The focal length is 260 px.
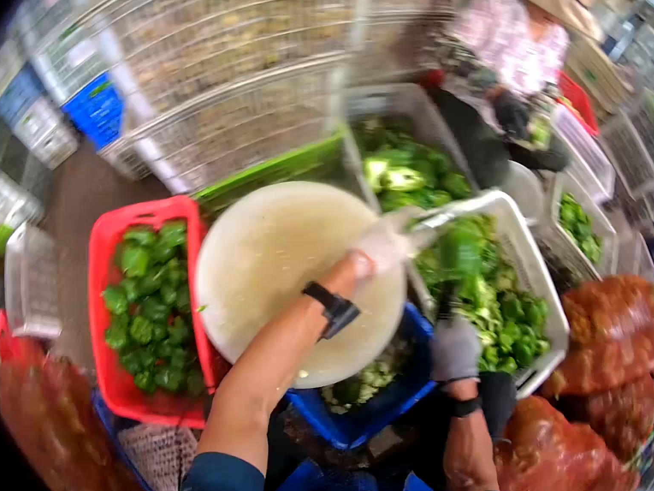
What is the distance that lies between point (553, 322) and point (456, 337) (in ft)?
1.678

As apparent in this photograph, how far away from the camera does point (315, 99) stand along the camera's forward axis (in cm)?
55.5

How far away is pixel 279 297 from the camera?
569mm

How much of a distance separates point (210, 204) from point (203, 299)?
1.017 feet

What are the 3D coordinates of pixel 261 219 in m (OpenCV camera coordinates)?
(-0.150, -0.058, 0.591)

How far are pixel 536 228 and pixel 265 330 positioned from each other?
0.992m

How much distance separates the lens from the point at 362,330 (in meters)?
0.544

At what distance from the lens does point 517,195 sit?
82.6 cm

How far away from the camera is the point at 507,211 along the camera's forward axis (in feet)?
2.151

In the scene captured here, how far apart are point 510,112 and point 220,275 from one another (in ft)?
2.564

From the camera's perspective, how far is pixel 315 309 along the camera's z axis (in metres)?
0.329

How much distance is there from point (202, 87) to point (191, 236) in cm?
35.6

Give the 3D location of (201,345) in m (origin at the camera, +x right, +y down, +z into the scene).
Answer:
(-0.292, 0.231, 0.528)

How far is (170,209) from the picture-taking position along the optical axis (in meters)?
0.610

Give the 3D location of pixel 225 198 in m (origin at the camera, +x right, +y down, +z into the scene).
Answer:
(-0.308, -0.137, 0.743)

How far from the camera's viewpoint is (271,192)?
621mm

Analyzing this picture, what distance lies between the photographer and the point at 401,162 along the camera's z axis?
0.685 meters
